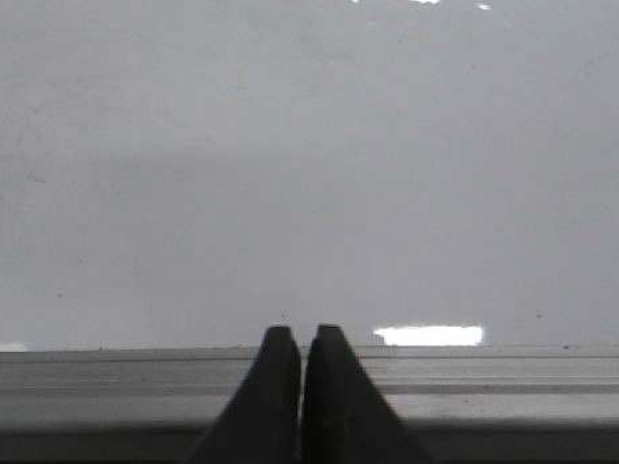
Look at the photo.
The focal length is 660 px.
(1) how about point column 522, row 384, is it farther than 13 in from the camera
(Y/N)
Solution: N.
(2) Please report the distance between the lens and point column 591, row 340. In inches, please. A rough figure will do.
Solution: 7 in.
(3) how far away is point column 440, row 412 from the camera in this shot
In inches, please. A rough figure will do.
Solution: 7 in.
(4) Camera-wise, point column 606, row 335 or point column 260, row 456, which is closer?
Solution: Point column 260, row 456.
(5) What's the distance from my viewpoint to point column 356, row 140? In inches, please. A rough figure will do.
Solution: 7 in.
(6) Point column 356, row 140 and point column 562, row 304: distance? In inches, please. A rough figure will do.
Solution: 3 in.
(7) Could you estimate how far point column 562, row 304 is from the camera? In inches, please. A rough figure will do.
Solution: 7 in.
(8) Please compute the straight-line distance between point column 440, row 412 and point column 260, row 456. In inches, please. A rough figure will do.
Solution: 4 in.
